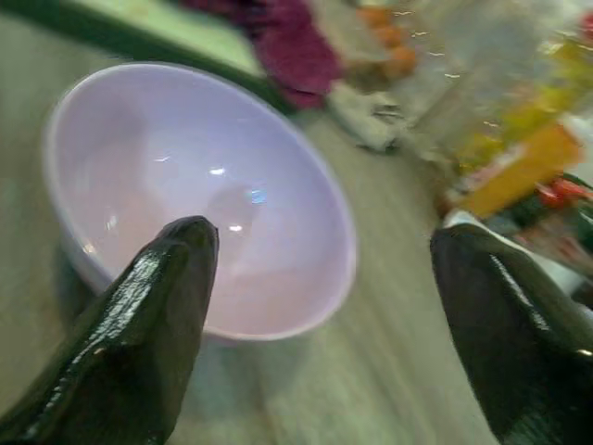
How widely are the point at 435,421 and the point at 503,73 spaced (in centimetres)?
41.3

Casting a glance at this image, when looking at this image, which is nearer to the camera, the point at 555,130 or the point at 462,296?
the point at 462,296

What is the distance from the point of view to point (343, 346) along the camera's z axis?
229 mm

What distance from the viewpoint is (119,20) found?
23.7 cm

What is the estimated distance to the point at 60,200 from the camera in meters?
0.118

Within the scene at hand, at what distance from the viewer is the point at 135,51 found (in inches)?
10.00

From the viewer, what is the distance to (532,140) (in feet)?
1.246

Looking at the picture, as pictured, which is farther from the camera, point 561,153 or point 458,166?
point 458,166

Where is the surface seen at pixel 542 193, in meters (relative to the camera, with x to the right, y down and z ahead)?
(0.256, -0.025, 0.390)

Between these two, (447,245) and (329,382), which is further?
(329,382)

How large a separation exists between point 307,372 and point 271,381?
24mm

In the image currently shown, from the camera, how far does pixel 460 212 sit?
16.35 inches

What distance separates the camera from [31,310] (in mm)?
145

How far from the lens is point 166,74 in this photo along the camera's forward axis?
17.2cm

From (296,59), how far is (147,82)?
18.3 cm

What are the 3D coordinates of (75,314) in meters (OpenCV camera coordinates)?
(-0.089, 0.039, 0.152)

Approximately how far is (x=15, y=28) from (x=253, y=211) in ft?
0.549
